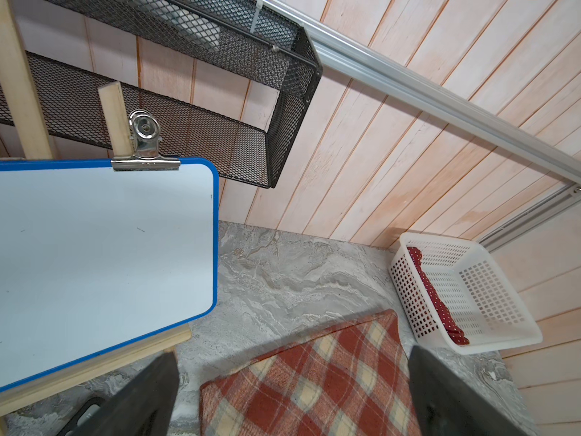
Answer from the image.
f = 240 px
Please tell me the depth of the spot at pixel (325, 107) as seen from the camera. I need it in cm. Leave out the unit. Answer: 39.0
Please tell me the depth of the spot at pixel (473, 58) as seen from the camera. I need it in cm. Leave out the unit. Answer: 35.9
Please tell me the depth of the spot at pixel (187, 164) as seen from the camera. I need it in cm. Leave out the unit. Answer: 23.5
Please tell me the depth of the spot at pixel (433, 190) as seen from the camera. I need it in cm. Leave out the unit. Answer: 54.8
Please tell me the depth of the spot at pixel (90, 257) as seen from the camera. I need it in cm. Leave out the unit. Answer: 22.3
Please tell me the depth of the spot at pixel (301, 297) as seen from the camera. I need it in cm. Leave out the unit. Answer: 50.1
